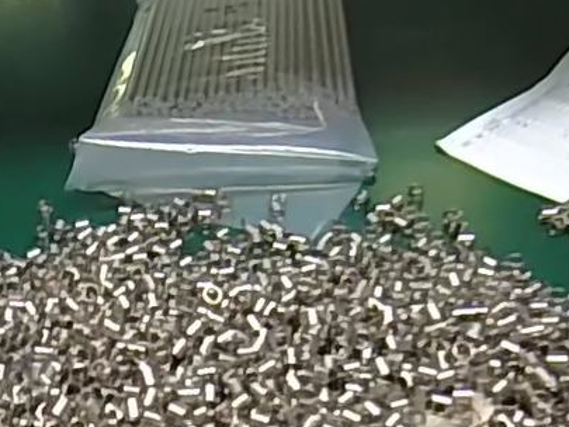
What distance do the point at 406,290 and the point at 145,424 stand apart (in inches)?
6.21

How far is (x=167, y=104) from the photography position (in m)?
0.630

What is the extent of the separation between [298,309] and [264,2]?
0.402 meters

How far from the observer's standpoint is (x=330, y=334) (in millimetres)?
416

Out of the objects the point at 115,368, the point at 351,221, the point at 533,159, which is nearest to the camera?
the point at 115,368

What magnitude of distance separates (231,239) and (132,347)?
0.142 metres

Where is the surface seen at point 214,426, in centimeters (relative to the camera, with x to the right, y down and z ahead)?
(-3.1, 9.4, 37.3)

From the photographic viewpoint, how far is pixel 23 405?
36.6 cm

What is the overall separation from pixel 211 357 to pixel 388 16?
1.700ft

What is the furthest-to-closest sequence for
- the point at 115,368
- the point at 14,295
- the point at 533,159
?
the point at 533,159, the point at 14,295, the point at 115,368

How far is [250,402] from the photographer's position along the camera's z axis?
1.255 feet

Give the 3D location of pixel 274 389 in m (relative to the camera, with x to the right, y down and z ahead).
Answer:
(-0.005, 0.081, 0.390)

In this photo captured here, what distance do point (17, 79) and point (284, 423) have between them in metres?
0.473

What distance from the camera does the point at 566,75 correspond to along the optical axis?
67.6cm

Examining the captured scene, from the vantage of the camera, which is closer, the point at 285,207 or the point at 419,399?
the point at 419,399

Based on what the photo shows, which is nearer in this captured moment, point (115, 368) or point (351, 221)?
point (115, 368)

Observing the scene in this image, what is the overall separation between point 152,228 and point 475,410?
23.7 cm

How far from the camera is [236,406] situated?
1.248 ft

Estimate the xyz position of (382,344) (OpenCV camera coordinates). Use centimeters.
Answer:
(4.7, 6.4, 41.8)

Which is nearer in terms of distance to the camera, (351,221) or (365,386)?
(365,386)

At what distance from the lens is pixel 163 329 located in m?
0.408

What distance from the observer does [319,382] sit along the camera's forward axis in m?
0.400

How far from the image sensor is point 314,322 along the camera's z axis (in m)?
0.418
